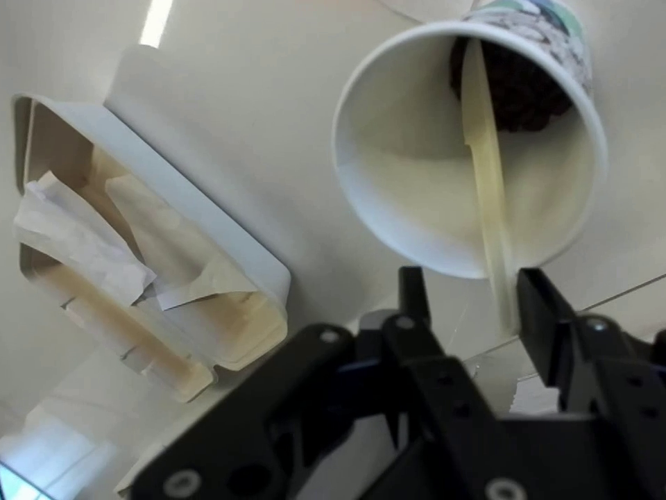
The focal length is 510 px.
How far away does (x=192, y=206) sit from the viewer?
1.198 feet

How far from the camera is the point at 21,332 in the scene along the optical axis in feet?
2.535

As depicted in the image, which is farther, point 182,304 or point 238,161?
point 182,304

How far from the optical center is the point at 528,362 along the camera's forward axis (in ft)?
1.120

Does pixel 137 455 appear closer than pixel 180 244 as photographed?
No

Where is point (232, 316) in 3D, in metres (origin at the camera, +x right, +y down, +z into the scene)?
(-0.090, 0.060, 0.471)

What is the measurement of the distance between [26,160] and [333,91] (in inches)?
10.34

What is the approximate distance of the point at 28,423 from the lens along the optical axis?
1.071m

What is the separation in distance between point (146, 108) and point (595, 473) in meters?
0.368

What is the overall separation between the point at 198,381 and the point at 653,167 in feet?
1.503

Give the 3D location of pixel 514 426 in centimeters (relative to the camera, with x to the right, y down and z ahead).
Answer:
(3.3, 3.2, 9.1)

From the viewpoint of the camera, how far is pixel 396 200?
0.195m

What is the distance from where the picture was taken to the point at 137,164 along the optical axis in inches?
13.93

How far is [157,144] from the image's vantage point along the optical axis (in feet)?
1.281

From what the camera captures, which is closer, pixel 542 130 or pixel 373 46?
pixel 542 130

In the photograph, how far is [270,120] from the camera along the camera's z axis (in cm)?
32.7

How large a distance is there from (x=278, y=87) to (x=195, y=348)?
26.0cm

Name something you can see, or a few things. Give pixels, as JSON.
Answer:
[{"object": "pale knife-shaped utensil", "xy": [487, 187]}]
